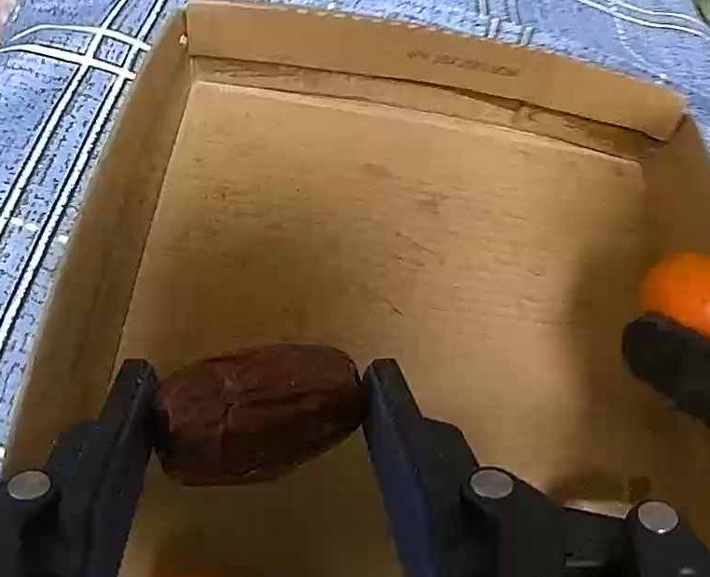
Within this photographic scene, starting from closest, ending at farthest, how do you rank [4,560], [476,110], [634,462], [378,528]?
[4,560] → [378,528] → [634,462] → [476,110]

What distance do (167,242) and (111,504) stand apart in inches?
4.21

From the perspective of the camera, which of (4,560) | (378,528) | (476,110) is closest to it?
(4,560)

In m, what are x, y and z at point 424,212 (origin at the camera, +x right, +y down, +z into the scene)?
(0.024, -0.025, 0.193)

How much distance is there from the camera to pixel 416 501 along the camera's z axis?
0.08 metres

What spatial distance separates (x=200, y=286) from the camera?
0.17 meters

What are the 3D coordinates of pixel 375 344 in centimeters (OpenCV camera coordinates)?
(0.6, 1.7, 17.0)

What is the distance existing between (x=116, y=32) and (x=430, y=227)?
0.14m

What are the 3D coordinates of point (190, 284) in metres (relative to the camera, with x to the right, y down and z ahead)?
(-0.049, -0.001, 0.167)

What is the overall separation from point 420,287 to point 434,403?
3.7 cm

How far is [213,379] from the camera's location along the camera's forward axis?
0.10 meters

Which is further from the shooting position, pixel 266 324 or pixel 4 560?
pixel 266 324

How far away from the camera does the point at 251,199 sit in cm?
18.3

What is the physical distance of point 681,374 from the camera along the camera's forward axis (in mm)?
123

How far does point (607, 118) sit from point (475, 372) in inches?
4.54

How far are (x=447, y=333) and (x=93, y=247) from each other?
0.11 meters

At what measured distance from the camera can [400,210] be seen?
0.19 meters

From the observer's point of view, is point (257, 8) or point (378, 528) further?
point (257, 8)

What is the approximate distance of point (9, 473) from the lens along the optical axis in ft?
0.34

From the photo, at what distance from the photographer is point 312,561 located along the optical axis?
0.458 feet

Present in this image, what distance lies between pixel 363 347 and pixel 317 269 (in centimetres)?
2.8

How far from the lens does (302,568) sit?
0.454 feet
